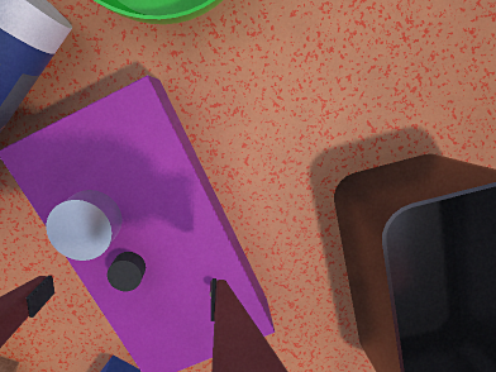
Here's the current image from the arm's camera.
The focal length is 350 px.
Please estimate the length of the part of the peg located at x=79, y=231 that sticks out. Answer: 1.9 cm.
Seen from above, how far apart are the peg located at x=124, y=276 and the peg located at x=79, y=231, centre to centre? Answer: 3.3 cm.
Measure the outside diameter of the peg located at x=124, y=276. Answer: 1.8 cm.
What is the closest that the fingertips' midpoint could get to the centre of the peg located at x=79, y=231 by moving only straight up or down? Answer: 3.4 cm.
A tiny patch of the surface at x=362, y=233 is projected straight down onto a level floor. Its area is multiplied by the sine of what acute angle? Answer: 0°.
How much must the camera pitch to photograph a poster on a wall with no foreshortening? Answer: 76°.
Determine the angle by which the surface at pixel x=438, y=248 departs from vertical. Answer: 90°.
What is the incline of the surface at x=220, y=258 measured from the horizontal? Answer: 0°.
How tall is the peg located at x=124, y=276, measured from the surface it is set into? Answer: 1.2 cm.
